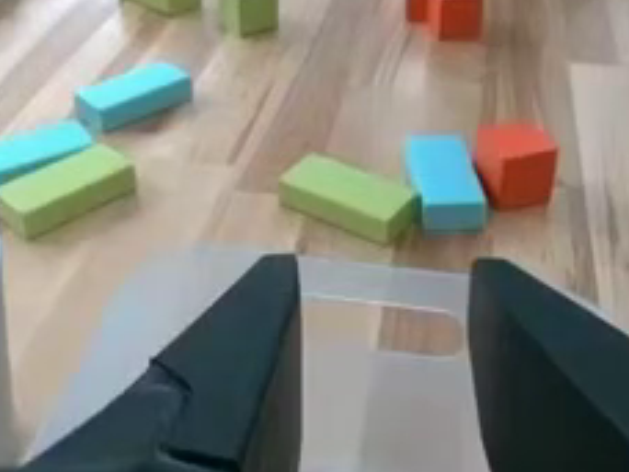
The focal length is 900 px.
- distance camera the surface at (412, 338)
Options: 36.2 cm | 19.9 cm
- 36.2 cm
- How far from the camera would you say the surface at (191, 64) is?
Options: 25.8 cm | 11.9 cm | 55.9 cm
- 55.9 cm
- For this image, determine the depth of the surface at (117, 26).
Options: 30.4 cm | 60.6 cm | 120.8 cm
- 60.6 cm
